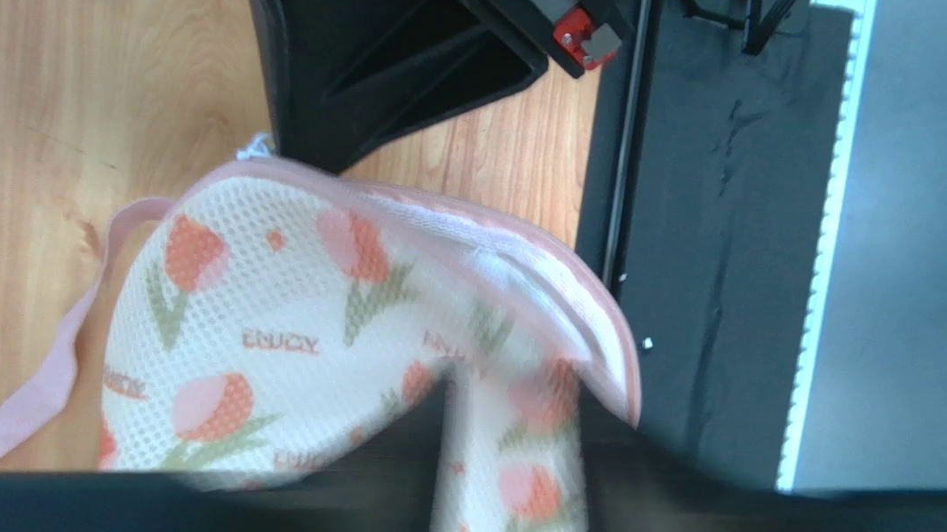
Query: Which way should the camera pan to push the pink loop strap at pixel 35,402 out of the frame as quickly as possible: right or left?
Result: Right.
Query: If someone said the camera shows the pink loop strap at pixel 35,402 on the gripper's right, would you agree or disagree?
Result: Disagree.
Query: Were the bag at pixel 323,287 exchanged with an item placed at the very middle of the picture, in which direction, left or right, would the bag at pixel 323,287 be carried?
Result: Right.
